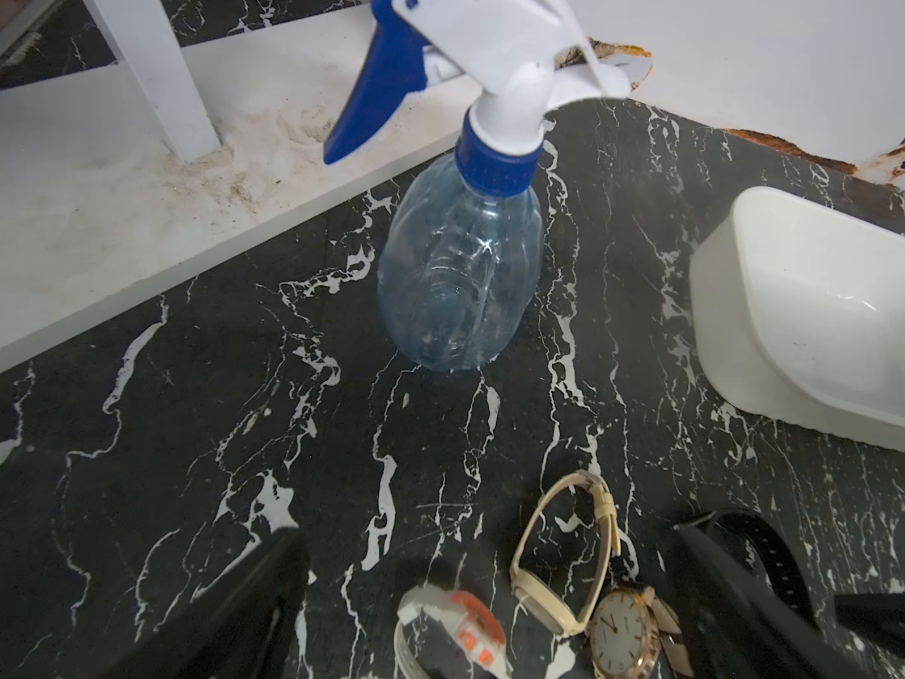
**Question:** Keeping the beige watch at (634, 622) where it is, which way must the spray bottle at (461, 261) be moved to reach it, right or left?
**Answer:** right

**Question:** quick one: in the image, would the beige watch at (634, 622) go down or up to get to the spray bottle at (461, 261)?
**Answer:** up

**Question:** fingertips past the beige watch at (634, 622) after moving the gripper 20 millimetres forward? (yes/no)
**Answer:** no

